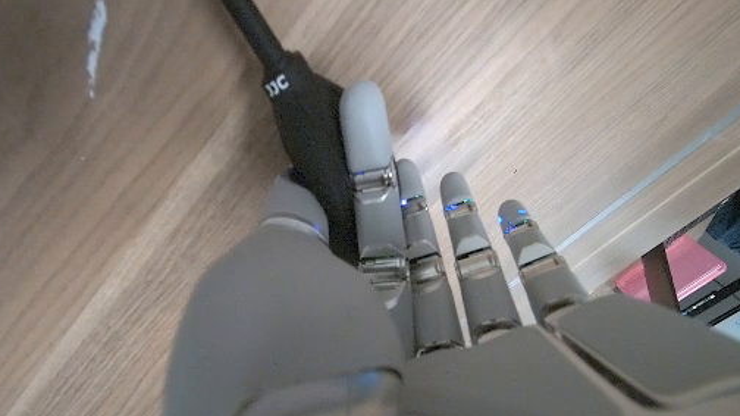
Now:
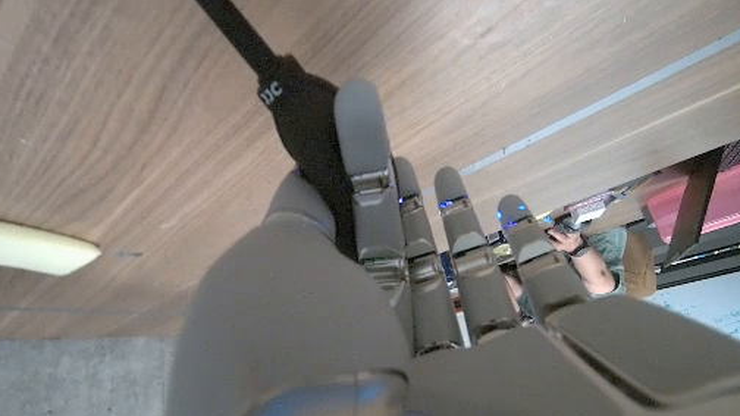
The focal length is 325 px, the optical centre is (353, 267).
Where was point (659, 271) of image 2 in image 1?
hidden
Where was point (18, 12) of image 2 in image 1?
[77, 334]
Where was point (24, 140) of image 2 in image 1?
out of view
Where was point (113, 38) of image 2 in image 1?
[157, 326]
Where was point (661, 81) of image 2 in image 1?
[600, 221]
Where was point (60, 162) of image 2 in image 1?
out of view
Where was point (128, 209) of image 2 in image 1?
out of view
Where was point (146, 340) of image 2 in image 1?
out of view
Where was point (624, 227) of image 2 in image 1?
hidden
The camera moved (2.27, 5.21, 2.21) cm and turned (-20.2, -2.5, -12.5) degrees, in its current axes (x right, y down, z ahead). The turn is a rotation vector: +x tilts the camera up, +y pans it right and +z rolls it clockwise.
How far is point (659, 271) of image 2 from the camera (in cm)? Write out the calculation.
Match in image 1: hidden, so can't triangulate
Estimated depth ≈ 159.4 cm
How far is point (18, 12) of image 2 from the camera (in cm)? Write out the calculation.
Match in image 1: (77, 334)
Lens distortion: small, but non-square pixels can throw off triangulation
Estimated depth ≈ 16.0 cm
